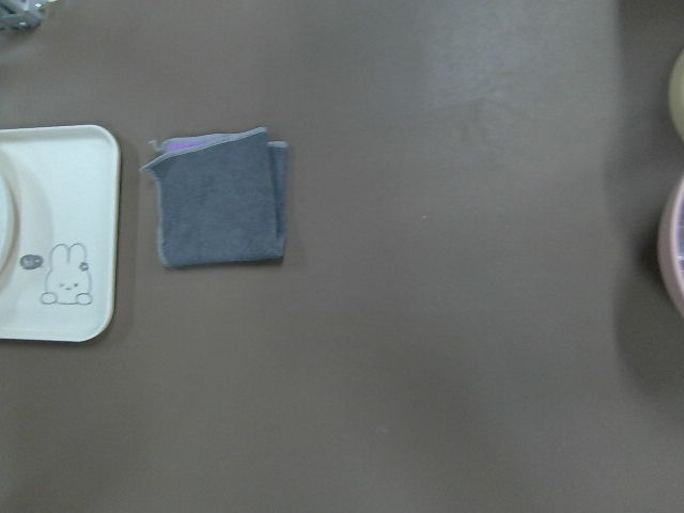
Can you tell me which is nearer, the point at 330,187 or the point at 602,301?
the point at 602,301

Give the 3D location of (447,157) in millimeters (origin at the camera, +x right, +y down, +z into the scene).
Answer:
(94, -88, 449)

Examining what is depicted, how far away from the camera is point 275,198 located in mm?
469

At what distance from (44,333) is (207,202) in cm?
21.7

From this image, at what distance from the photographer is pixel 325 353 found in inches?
17.82

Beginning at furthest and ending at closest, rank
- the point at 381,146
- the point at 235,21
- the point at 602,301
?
1. the point at 235,21
2. the point at 381,146
3. the point at 602,301

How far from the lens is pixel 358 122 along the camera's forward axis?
1.534 feet

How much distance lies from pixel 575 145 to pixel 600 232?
7.8 cm

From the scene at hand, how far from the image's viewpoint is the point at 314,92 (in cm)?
47.9

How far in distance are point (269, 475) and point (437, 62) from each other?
410 mm

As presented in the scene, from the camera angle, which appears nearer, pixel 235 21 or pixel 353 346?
pixel 353 346

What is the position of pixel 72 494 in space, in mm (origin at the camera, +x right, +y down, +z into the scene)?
(-267, 235, 484)

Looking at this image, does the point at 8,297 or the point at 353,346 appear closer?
the point at 353,346

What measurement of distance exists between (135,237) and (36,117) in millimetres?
183

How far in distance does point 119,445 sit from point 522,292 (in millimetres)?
406

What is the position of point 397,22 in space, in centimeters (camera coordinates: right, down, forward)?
(5.1, -22.1, 47.0)

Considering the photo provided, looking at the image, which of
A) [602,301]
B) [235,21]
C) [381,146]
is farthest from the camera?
[235,21]

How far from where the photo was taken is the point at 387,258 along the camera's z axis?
0.451m

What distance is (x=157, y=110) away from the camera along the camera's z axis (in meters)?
0.509

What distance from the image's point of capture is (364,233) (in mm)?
456

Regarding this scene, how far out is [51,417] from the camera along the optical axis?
496 millimetres

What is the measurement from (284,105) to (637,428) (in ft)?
1.382

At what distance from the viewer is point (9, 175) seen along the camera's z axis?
0.531 m
